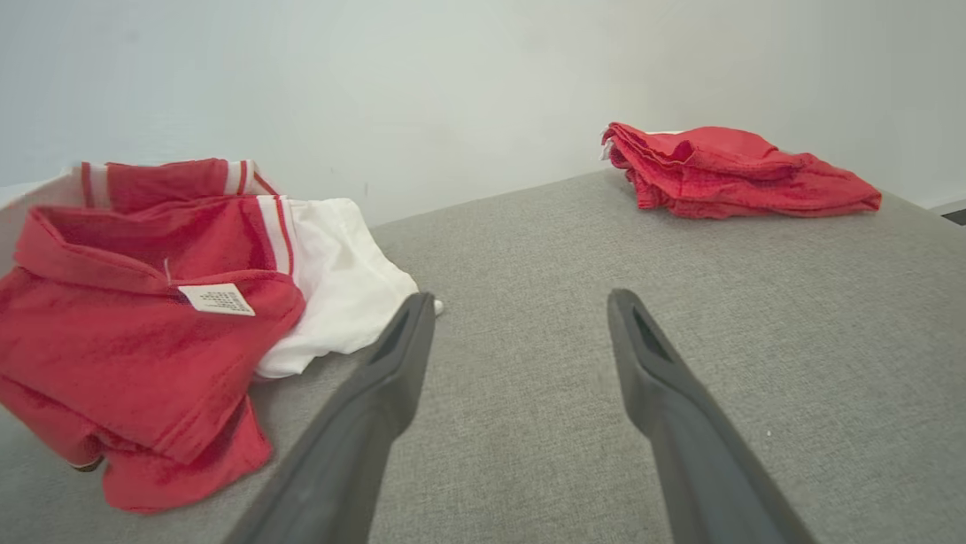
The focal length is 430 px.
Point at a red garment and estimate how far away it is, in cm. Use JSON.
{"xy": [119, 368], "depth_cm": 20.0}
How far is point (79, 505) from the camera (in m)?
0.21
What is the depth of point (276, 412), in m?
0.24
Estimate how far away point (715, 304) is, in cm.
25.0
